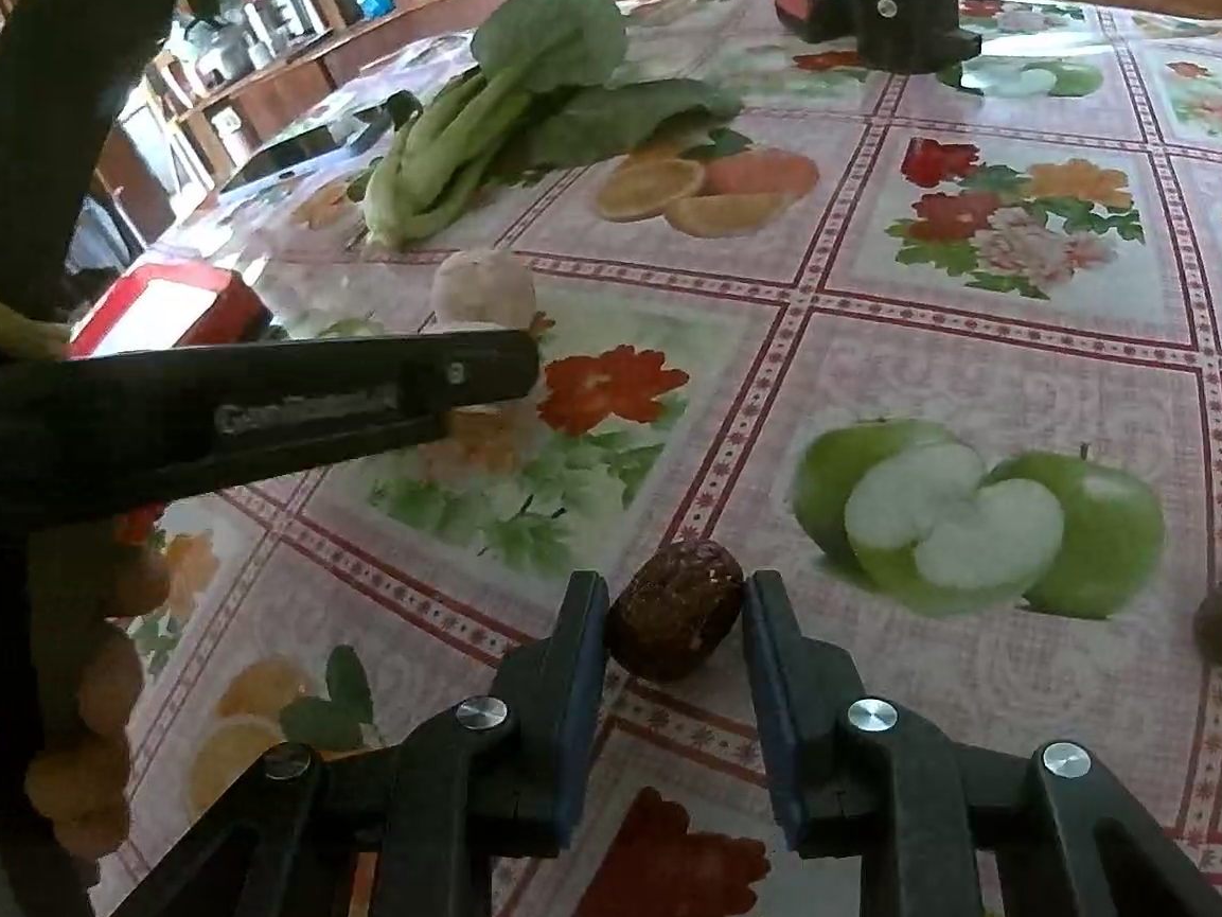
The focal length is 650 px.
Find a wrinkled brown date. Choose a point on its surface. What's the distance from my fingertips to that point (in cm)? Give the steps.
Where the fingertips would meet: pixel (671, 603), depth ≈ 12.9 cm
Wrinkled brown date: pixel (675, 613), depth ≈ 11.0 cm
Ahead = object depth - fingertip depth = 11.0 - 12.9 = -1.9 cm
Right of the fingertips ≈ 0.0 cm
Down from the fingertips ≈ -0.4 cm
Straight-line distance = √(ahead² + right² + down²) = √((-1.9)² + 0.0² + (-0.4)²) = 1.9 cm
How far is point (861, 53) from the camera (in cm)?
29.3
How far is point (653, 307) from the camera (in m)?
0.197
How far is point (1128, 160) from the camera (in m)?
0.189
